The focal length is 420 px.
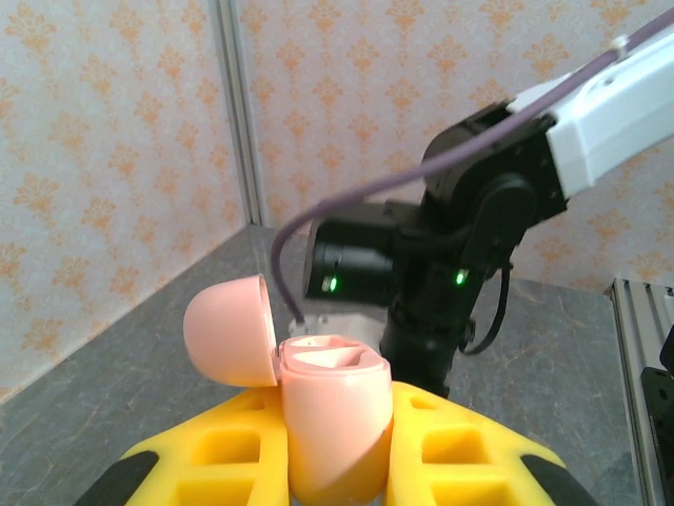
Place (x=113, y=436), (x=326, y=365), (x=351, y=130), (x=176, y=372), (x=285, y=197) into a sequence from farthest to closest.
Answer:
1. (x=285, y=197)
2. (x=351, y=130)
3. (x=176, y=372)
4. (x=113, y=436)
5. (x=326, y=365)

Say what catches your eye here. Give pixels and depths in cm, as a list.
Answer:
- pink charging case (335, 416): 6.7 cm

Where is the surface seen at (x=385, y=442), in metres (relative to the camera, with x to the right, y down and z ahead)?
(0.009, 0.032, 0.070)

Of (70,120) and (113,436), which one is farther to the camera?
(70,120)

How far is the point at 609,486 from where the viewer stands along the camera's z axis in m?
0.40

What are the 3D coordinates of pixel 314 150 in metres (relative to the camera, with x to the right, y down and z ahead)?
(-0.035, -0.208, 0.830)

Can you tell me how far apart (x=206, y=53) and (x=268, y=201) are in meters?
0.33

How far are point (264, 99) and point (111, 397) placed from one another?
1.944ft

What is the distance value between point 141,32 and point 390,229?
1.966 feet

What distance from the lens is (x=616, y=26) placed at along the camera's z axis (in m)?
0.55

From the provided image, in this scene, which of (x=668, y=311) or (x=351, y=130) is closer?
(x=668, y=311)

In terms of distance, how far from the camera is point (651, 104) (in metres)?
0.22

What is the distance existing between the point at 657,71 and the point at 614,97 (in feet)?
0.08

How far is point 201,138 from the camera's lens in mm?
793

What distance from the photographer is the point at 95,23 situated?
0.57m

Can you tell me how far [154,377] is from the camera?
551mm

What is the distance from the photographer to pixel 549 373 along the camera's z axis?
528 mm

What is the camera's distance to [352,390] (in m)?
0.07
